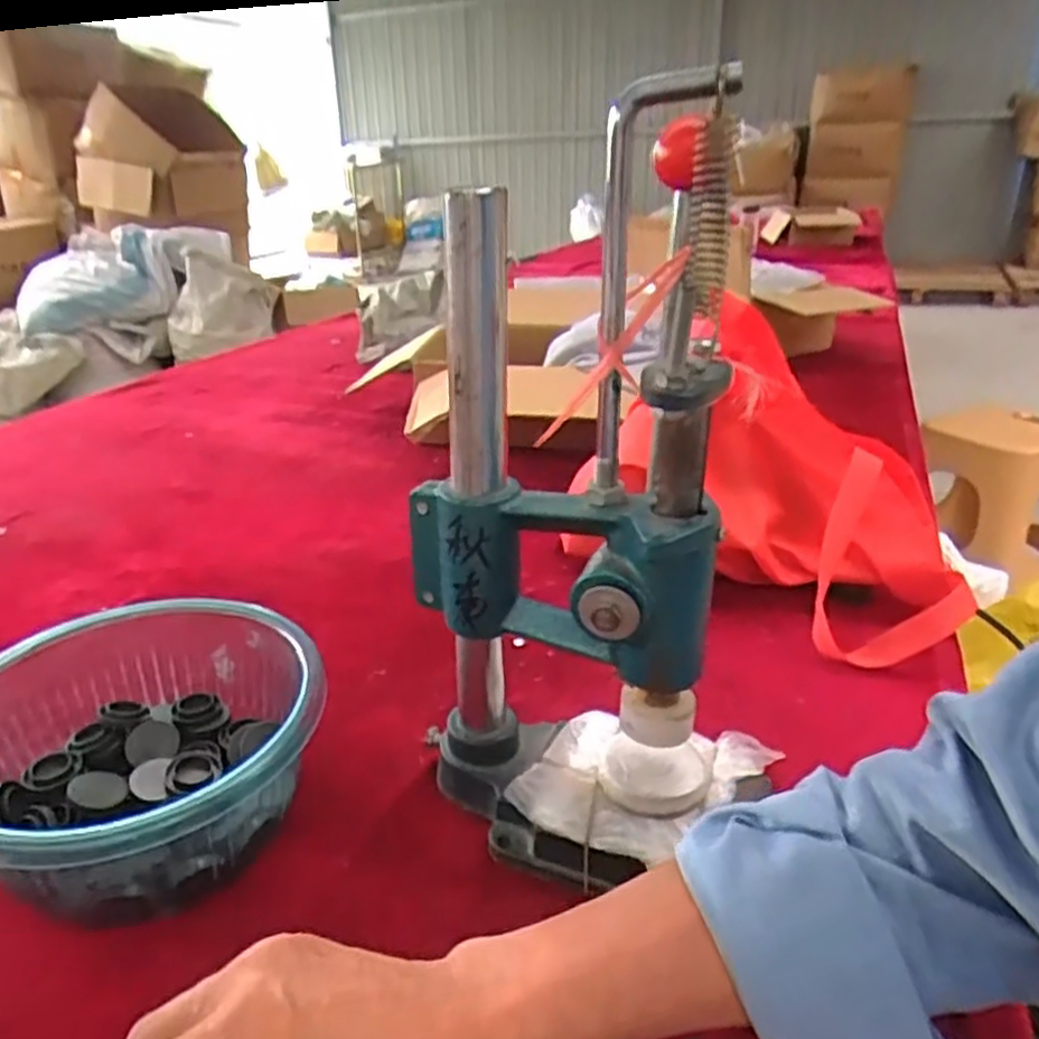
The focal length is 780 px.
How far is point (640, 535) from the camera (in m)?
0.340
